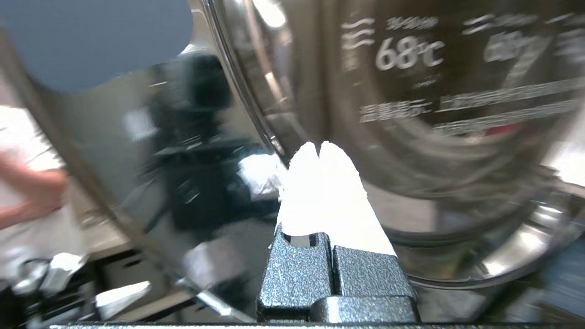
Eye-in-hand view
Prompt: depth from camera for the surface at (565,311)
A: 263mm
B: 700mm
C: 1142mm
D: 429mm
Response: D

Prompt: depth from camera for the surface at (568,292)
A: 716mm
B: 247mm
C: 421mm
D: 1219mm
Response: C

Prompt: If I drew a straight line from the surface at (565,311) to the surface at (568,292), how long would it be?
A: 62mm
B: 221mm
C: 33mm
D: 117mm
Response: C

